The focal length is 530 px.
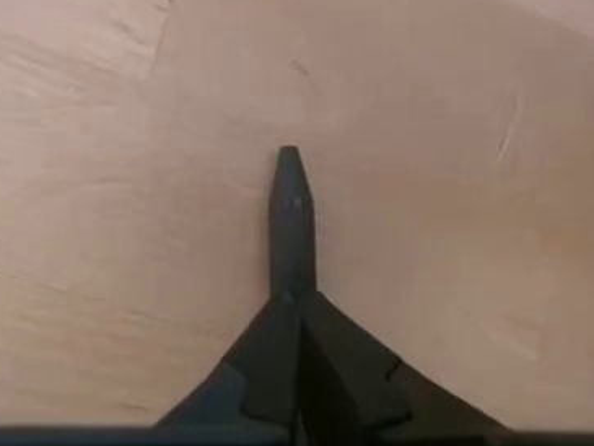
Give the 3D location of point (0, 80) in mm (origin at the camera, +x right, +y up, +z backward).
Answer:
(-60, 29, -101)

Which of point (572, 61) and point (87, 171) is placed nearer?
point (87, 171)

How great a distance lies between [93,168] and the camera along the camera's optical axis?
4.16 inches

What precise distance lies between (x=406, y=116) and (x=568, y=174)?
1.60 inches

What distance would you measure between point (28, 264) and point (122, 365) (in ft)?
0.093

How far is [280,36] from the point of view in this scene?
11.3 centimetres

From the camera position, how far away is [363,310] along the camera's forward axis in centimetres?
11.8

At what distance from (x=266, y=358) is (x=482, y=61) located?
0.281 feet

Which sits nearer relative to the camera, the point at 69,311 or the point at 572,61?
the point at 69,311

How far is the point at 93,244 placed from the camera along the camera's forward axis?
106mm

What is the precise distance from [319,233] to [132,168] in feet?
0.138

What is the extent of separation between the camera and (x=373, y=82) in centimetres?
11.7

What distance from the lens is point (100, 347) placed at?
106 mm

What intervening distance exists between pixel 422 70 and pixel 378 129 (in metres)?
0.016

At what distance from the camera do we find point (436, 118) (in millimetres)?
120

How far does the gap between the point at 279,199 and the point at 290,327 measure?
0.032 m

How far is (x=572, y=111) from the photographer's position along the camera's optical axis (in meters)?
0.126

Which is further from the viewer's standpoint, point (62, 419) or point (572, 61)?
point (572, 61)

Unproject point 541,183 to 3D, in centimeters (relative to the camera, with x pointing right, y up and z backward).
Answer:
(5.5, 0.9, -12.5)

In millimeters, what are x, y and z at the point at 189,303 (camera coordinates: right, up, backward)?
(-23, -17, -109)

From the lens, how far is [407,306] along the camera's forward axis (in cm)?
12.0
